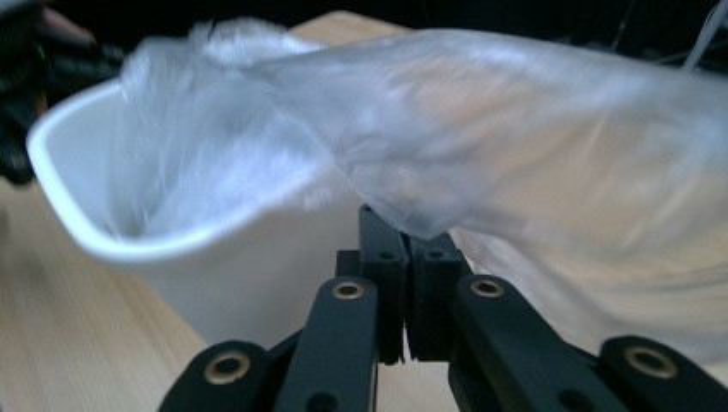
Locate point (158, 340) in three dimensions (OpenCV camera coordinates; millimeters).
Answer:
(-138, 91, 251)

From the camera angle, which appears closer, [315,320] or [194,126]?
[315,320]

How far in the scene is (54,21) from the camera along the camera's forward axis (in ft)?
0.840

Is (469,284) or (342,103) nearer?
(469,284)

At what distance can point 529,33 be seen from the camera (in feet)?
5.821

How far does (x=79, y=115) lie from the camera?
5.50 inches

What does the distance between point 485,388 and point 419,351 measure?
0.018 metres

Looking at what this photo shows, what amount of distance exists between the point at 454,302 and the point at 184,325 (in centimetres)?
24.3

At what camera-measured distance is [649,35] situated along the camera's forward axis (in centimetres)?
177.0

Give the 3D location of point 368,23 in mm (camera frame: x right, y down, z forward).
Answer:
(8, -309, 630)

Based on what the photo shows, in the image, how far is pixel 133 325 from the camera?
26.0 centimetres

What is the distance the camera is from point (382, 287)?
7.7cm

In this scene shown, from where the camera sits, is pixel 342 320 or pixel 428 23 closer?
pixel 342 320

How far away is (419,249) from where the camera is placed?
0.082 meters

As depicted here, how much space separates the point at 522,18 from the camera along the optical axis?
1.642 meters

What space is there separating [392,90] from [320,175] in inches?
2.20

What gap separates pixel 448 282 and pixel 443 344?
0.044 feet
